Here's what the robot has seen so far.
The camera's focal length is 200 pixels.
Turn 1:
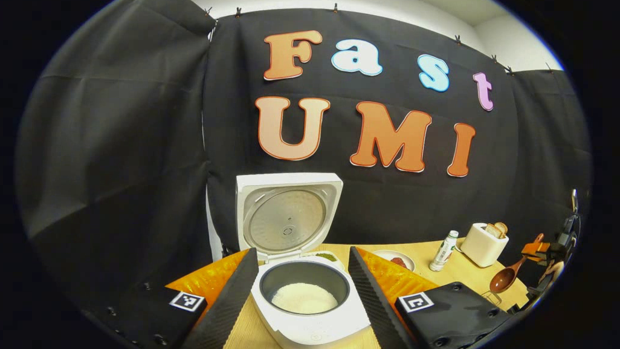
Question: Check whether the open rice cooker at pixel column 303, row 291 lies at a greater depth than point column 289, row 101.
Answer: nope

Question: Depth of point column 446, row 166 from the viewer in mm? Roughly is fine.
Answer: Looks like 762 millimetres.

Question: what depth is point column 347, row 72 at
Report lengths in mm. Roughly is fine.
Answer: Somewhere near 702 millimetres.

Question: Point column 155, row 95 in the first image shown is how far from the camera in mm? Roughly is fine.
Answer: It's roughly 461 millimetres from the lens.

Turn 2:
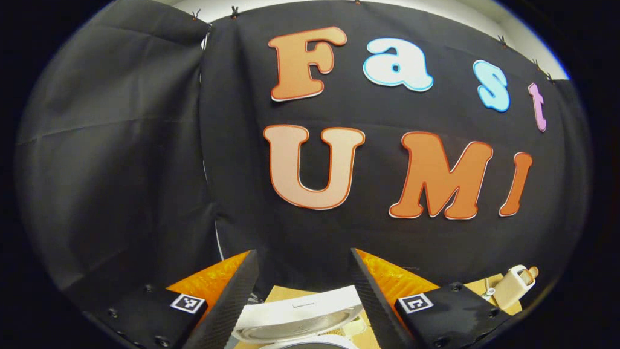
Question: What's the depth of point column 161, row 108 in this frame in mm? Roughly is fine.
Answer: That's 450 millimetres.

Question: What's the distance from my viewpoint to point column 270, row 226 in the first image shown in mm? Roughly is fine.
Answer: Point column 270, row 226 in the first image shown sits about 388 millimetres away.

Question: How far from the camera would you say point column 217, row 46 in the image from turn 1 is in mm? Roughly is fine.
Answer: 667 millimetres or so.

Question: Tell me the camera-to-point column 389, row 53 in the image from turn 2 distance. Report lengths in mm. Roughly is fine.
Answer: About 450 millimetres.

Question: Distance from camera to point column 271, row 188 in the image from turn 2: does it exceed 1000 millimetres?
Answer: nope

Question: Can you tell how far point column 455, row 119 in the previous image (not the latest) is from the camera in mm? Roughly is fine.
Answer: 701 millimetres from the camera.

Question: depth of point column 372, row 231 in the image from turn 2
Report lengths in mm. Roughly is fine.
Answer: Approximately 597 millimetres.

